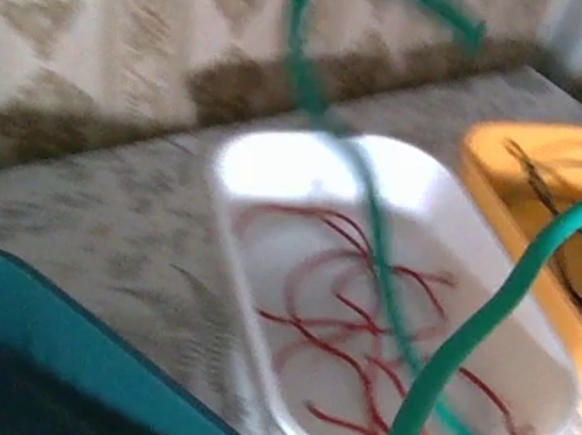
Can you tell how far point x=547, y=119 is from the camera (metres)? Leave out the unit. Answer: 0.681
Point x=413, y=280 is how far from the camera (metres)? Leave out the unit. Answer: 0.456
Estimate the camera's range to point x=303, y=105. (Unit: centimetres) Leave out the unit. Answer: 61.9
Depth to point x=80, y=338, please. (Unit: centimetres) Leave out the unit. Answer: 31.1
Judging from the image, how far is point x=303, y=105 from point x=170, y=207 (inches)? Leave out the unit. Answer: 7.7
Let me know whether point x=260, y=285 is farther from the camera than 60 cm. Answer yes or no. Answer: no
